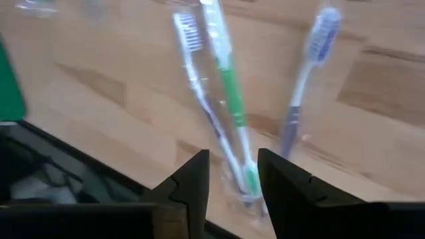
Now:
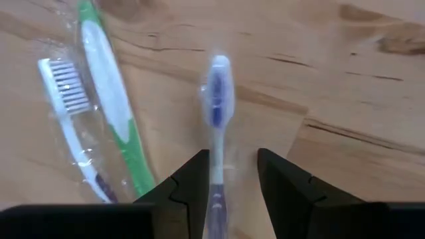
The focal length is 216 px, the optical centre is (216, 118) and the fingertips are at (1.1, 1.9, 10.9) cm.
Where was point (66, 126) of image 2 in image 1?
[188, 58]
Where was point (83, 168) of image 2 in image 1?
[196, 88]
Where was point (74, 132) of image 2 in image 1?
[192, 62]
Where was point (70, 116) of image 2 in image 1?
[191, 51]
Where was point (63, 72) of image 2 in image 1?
[188, 21]
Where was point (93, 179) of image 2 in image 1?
[201, 96]
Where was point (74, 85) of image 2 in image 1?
[194, 30]
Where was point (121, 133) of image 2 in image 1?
[222, 64]
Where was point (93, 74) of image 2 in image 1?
[208, 22]
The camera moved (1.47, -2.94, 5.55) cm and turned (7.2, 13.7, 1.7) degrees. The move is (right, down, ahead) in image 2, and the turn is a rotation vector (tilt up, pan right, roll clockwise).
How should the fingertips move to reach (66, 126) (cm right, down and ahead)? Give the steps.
Match in image 1: (188, 58)
Lens distortion: small
Without the rotation = (188, 58) rotated by (-7.2, -13.7, -1.7) degrees = (133, 85)
Shift in x = 133 - 66 = 67 px
Pixels from centre = 133 - 216 = -83 px
Depth = (focal length * move right - pixels from centre * move ahead) / shift = (216 * 1.47 - (-83) * 5.55) / 67 = (317.52 - (-460.65)) / 67 = 778.17 / 67 = 11.6 cm
Right of the camera = (x - centre x) * depth / focal length = (66 - 216) * 11.6 / 216 = -8.1 cm
Down from the camera = (y - centre y) * depth / focal length = (126 - 118) * 11.6 / 216 = 0.4 cm
Offset = (right, down, depth) - fingertips = (-8.1, 0.4, 11.6) - (1.1, 1.9, 10.9) = (-9.2, -1.5, 0.7) cm
Would closing now pinch that exact spot? no
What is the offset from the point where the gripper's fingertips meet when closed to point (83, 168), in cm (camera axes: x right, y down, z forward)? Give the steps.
Match in image 1: (196, 88)
Lens distortion: small
Without the rotation = (196, 88) rotated by (-7.2, -13.7, -1.7) degrees = (142, 116)
Shift in x = 142 - 83 = 59 px
Pixels from centre = 142 - 216 = -74 px
Depth = (focal length * move right - pixels from centre * move ahead) / shift = (216 * 1.47 - (-74) * 5.55) / 59 = (317.52 - (-410.7)) / 59 = 728.22 / 59 = 12.3 cm
Right of the camera ~ -7.7 cm
Down from the camera ~ 2.9 cm
Offset = (right, down, depth) - fingertips = (-7.7, 2.9, 12.3) - (1.1, 1.9, 10.9) = (-8.8, 1.0, 1.4) cm
Would closing now pinch that exact spot? no
